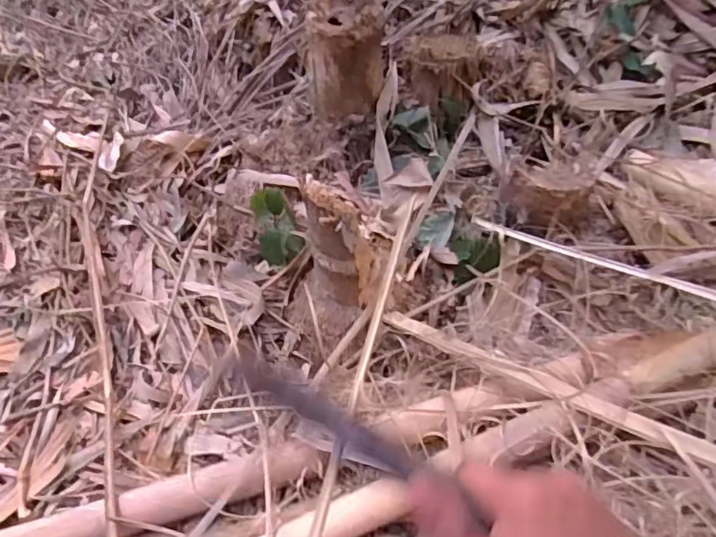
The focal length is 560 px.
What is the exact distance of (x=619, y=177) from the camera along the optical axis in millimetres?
917

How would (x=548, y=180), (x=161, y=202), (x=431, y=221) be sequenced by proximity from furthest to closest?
1. (x=161, y=202)
2. (x=431, y=221)
3. (x=548, y=180)

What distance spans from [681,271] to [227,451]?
0.665 meters

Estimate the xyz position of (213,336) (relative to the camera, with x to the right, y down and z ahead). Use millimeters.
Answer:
(-240, 112, 906)

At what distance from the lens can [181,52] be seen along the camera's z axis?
140.1 cm

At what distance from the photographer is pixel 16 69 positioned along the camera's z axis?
1.560 meters

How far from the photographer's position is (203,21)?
1437mm

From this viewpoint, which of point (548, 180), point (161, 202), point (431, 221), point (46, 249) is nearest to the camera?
point (548, 180)

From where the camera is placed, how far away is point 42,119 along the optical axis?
1342mm

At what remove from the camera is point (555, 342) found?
2.598 ft

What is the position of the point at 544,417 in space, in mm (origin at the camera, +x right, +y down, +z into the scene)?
(199, 161, 633)

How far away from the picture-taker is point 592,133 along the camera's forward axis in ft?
3.160

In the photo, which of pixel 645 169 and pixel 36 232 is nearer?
pixel 645 169

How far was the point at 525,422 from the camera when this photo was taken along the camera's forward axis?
0.639 meters

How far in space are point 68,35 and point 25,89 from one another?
431 mm

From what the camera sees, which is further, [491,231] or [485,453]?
[491,231]

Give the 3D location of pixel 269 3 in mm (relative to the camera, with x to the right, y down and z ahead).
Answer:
(-204, -605, 1261)

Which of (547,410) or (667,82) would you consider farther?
(667,82)

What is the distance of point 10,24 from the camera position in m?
1.796

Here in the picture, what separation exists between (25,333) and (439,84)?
810 mm

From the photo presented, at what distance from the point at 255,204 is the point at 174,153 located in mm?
357

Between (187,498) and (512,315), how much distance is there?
49.2 cm

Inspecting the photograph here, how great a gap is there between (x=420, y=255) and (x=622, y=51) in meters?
0.533
